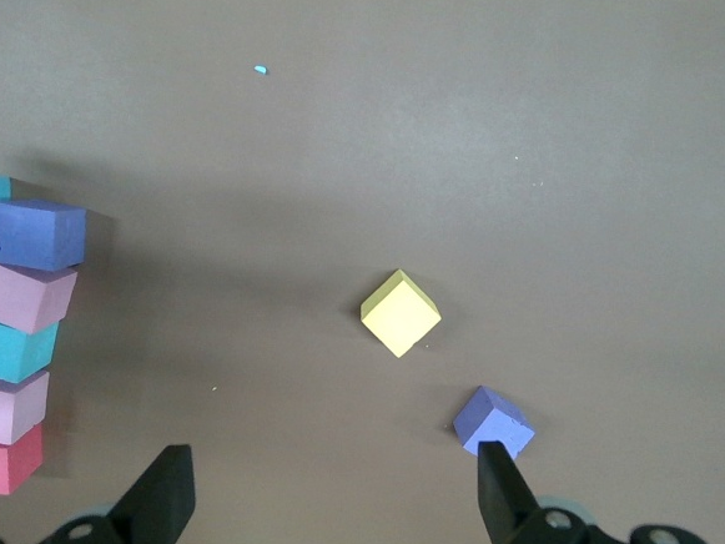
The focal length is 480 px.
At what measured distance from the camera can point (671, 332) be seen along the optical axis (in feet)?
1.863

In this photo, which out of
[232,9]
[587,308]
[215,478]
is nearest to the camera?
[232,9]

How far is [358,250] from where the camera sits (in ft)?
1.794

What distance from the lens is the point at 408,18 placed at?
497mm

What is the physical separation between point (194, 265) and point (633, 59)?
52.8cm

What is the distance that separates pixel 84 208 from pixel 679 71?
0.664 metres

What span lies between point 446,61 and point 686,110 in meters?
0.269

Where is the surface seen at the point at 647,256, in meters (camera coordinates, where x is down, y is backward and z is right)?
(-0.018, -0.549, 0.328)

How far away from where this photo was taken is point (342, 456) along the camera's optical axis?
60.1 centimetres

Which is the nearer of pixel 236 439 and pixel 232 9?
pixel 232 9

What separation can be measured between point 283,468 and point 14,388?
1.036 ft

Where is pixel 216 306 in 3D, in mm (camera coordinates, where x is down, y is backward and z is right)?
(40, -561, -169)

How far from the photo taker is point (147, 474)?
12.7 cm

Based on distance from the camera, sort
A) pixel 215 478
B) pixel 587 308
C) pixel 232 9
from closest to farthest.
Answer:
1. pixel 232 9
2. pixel 587 308
3. pixel 215 478

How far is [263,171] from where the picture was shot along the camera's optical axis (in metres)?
0.529

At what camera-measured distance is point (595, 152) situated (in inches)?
20.67

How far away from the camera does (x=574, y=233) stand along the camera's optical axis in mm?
544

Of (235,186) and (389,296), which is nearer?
(389,296)

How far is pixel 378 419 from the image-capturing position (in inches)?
23.27

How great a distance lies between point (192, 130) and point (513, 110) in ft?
1.133

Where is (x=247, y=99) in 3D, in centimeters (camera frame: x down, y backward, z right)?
(-18.3, -51.2, -12.2)

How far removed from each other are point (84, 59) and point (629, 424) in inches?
29.68

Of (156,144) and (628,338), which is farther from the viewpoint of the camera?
(628,338)
